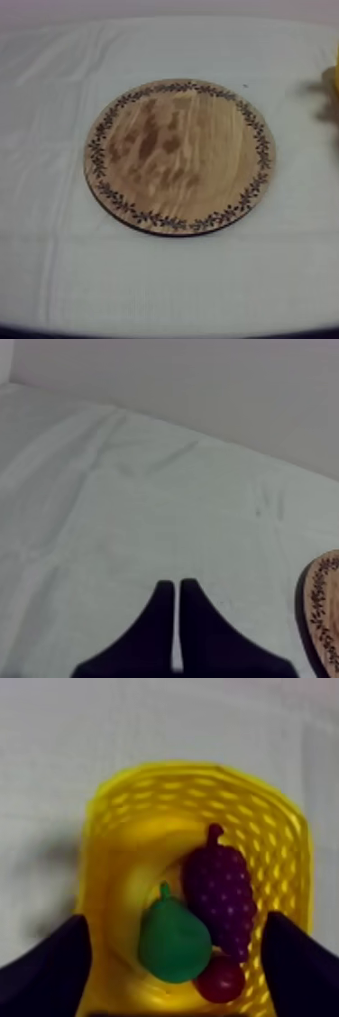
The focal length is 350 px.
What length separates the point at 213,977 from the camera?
265 mm

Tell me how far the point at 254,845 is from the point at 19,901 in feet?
0.762

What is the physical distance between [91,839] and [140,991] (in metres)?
0.149

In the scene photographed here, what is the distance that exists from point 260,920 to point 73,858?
0.187 m

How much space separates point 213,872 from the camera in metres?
0.307

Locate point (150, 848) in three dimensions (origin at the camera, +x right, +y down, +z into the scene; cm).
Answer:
(-1.8, 0.0, 33.3)

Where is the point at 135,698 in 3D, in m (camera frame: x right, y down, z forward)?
(-0.040, -0.170, 0.374)

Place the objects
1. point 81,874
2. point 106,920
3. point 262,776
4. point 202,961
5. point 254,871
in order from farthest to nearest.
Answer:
point 262,776
point 254,871
point 106,920
point 202,961
point 81,874

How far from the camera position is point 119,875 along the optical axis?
1.044 ft

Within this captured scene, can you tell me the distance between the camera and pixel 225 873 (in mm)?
306

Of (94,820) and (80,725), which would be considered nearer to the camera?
(94,820)

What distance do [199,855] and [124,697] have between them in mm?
202

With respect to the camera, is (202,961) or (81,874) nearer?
(81,874)

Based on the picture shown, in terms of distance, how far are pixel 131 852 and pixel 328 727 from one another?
322mm

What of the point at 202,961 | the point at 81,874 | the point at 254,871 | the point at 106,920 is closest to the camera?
the point at 81,874

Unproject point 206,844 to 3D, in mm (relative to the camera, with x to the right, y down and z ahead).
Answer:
(35, -3, 327)

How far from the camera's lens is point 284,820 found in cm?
29.1

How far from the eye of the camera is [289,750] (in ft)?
1.331

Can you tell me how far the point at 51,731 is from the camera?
346 mm

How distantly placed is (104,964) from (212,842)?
0.484 ft

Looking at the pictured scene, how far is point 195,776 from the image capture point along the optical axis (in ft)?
0.892

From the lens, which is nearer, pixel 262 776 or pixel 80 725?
pixel 80 725

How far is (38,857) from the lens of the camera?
0.322m
